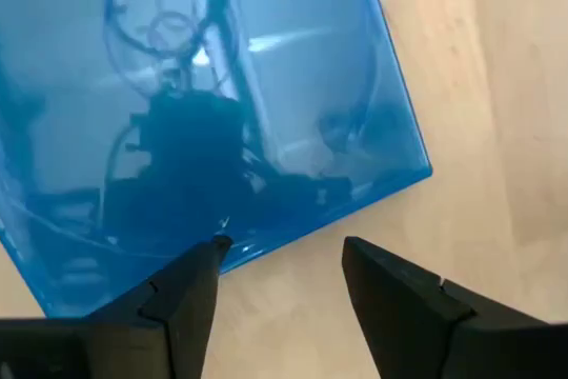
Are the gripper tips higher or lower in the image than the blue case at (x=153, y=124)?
lower

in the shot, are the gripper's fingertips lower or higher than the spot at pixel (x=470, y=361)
higher

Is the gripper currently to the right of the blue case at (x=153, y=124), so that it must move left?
yes

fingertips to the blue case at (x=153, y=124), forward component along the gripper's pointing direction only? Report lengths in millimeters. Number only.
13

